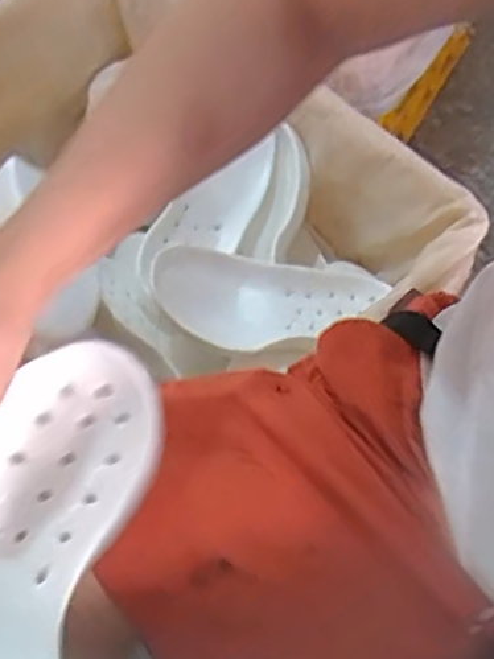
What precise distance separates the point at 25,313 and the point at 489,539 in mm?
264

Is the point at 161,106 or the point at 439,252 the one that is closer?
the point at 161,106

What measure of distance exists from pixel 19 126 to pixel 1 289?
0.847 meters

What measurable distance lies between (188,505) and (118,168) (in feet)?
0.729

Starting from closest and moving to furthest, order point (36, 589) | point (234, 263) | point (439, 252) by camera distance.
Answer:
point (36, 589) → point (439, 252) → point (234, 263)

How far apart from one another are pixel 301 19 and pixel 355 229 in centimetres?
61.3

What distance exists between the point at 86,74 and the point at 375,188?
19.21 inches

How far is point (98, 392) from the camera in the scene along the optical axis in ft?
1.467

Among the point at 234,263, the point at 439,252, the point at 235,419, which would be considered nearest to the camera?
the point at 235,419

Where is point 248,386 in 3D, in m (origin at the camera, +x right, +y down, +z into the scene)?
(0.001, 0.040, 0.562)

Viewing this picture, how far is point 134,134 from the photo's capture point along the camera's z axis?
41.5 centimetres

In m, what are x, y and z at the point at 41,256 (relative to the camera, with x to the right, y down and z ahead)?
(-0.100, -0.035, 0.394)

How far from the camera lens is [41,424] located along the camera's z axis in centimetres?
44.3

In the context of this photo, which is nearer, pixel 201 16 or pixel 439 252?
pixel 201 16

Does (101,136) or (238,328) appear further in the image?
(238,328)

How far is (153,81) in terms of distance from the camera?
1.371 ft

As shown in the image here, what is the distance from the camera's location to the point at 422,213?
36.26 inches

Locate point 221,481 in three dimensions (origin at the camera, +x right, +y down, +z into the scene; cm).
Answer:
(-1.7, 10.1, 52.5)

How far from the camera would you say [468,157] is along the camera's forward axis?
148.5 centimetres

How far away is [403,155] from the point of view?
91.7 centimetres

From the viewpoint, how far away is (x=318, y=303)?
94.2cm

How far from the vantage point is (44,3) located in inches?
43.66
